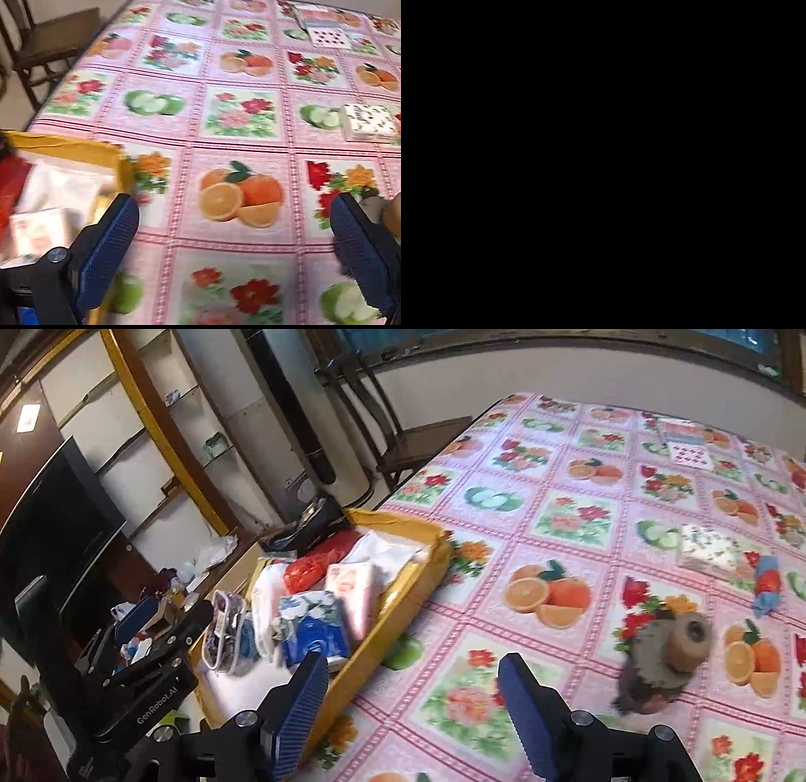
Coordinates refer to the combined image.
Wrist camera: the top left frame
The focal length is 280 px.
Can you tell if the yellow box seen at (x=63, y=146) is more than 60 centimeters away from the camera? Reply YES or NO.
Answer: NO
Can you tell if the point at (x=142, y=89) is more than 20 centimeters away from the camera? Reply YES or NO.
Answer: YES
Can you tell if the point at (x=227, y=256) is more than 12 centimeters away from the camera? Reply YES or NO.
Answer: YES
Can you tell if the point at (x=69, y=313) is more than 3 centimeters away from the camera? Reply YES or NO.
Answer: YES
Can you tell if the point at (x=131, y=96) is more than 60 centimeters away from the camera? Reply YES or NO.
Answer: NO
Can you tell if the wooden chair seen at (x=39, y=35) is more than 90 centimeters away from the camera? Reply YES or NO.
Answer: YES
